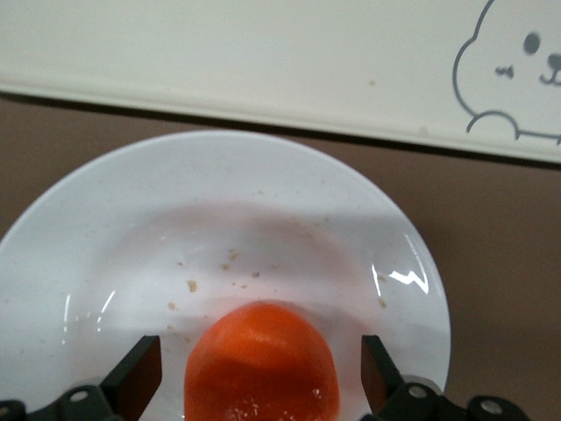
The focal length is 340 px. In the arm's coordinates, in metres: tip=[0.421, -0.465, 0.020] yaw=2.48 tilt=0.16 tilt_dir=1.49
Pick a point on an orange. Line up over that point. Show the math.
Orange: pixel (259, 365)
Where the gripper would land: (261, 342)
Error right in the picture ≈ -0.002 m
Error up in the picture ≈ 0.004 m
Picture right, in the arm's axes = (cos(yaw), sin(yaw)) = (cos(2.48), sin(2.48)) = (-0.789, 0.614)
Picture up, in the arm's axes = (-sin(yaw), cos(yaw)) = (-0.614, -0.789)
Move = error right × picture right + error up × picture up = -0.002 × (-0.789, 0.614) + 0.004 × (-0.614, -0.789) = (-0.001, -0.004) m
Goal = tip + move = (0.421, -0.465) + (-0.001, -0.004) = (0.420, -0.469) m
Length of the move = √((-0.001)² + (-0.004)²) = 0.004 m
Lined up already (within 0.02 m)? 0.004 < 0.02, so yes
